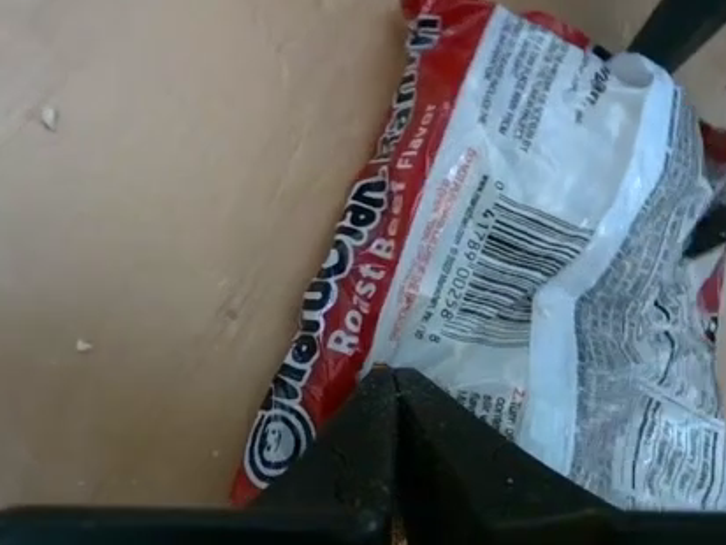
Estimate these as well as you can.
- the surface at (463, 95) distance from the surface at (479, 268): 3.5 centimetres
- the surface at (598, 319) depth estimate: 12.1 centimetres
- the surface at (239, 196) distance to camera: 11.7 centimetres
- depth reading for the surface at (479, 268): 11.1 centimetres
- the surface at (204, 364) z-depth: 10.8 centimetres
- measured depth of the surface at (463, 95): 11.5 centimetres
